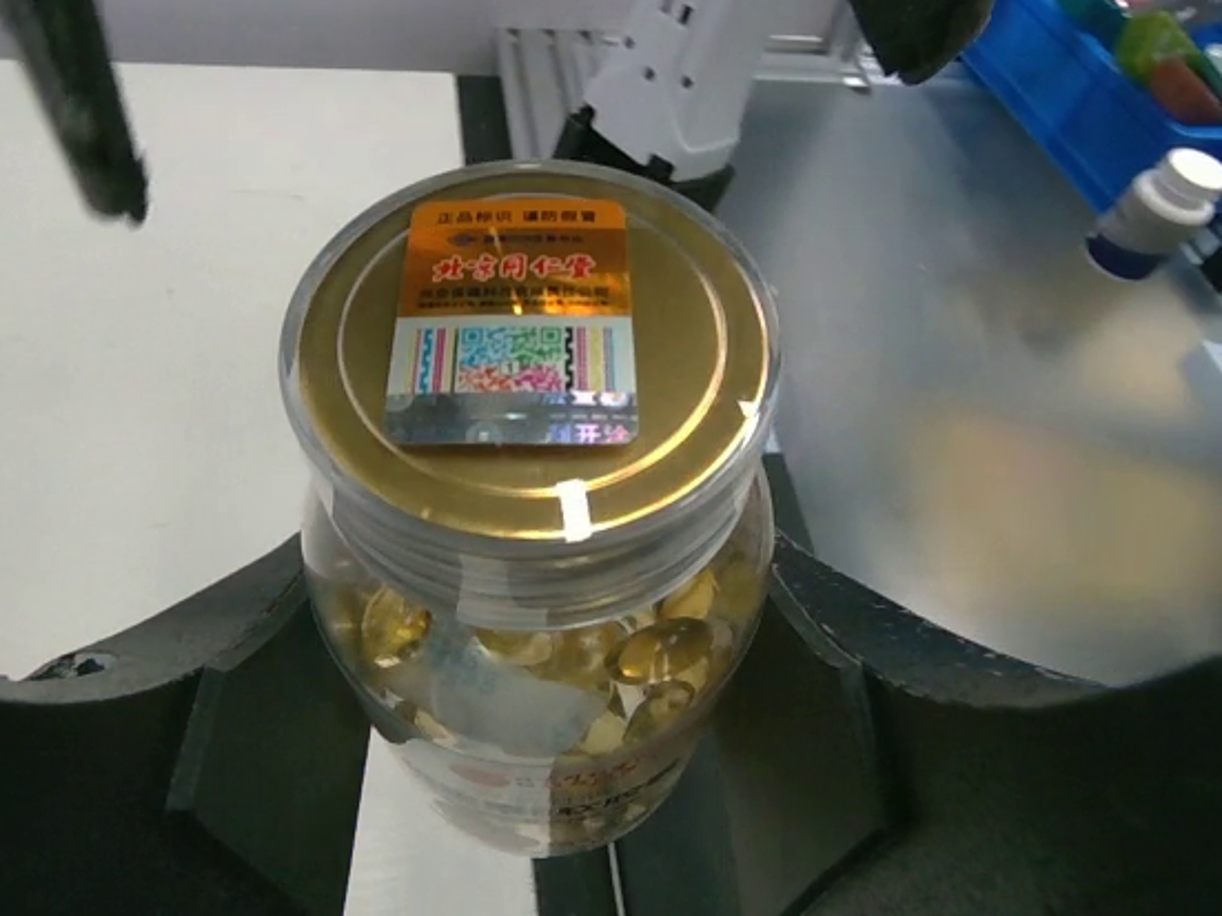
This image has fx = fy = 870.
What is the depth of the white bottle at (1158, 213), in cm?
58.0
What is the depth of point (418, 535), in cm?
6.9
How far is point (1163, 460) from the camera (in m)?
0.536
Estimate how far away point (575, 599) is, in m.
0.075
